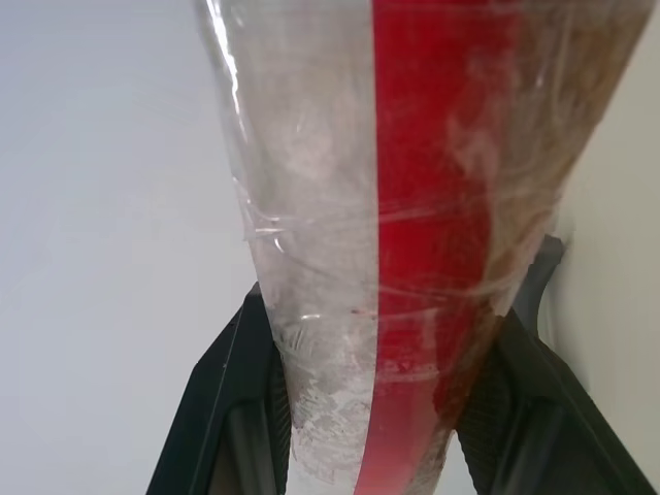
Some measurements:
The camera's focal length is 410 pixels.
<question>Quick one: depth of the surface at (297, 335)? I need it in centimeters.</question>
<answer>about 6.6 cm</answer>
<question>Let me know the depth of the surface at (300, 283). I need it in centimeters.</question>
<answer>about 6.1 cm</answer>
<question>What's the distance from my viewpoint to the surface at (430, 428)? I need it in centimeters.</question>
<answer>about 7.1 cm</answer>
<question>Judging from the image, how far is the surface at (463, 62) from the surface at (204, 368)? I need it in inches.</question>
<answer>about 2.5 in</answer>
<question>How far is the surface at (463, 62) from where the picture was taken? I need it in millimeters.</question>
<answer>about 62 mm</answer>
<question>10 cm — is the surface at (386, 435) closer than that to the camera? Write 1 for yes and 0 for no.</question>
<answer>1</answer>
